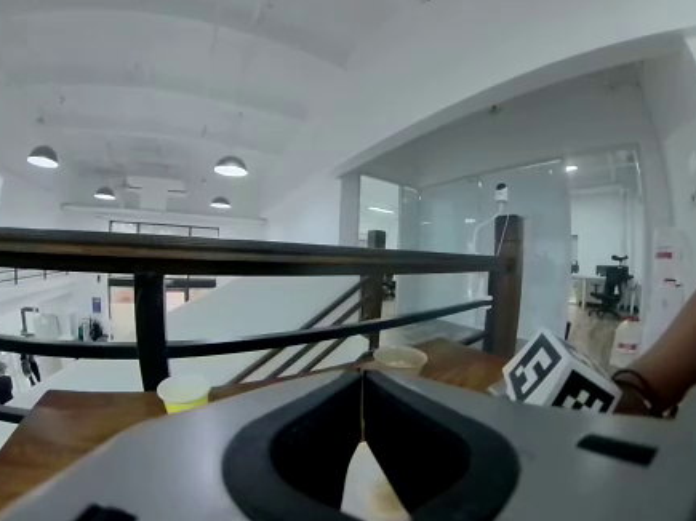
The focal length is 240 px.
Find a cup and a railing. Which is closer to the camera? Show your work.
Cup: pixel (394, 358), depth ≈ 53.0 cm
Railing: pixel (148, 256), depth ≈ 38.5 cm
Depths: 38.5 < 53.0
Closer: railing
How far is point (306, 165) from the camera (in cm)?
395.3
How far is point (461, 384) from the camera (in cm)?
46.3
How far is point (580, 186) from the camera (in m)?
2.447
